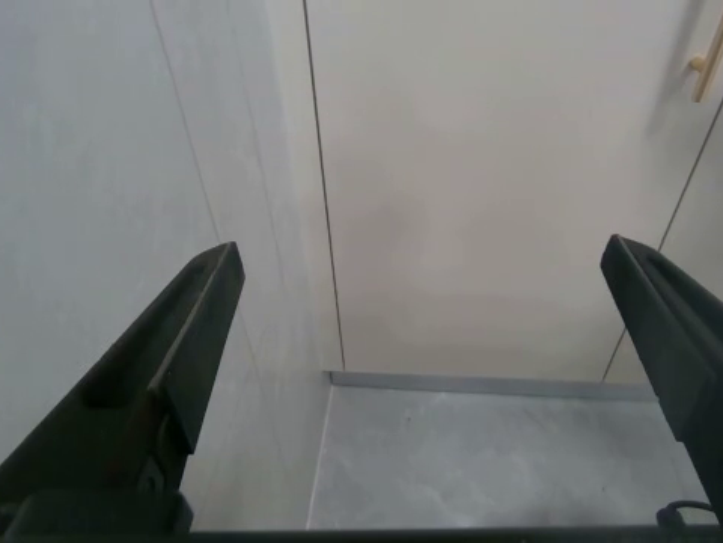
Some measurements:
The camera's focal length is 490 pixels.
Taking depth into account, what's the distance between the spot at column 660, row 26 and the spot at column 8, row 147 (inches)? 21.6 in.
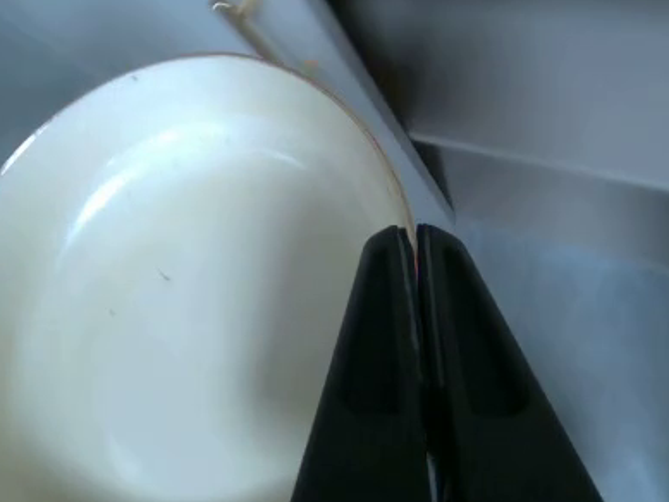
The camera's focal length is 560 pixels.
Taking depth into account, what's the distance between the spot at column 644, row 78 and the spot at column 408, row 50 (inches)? 9.2 in.
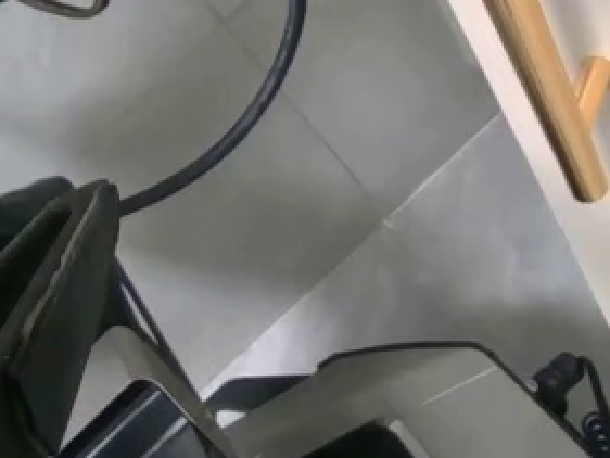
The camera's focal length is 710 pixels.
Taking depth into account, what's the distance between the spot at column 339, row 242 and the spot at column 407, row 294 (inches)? 4.8 in.
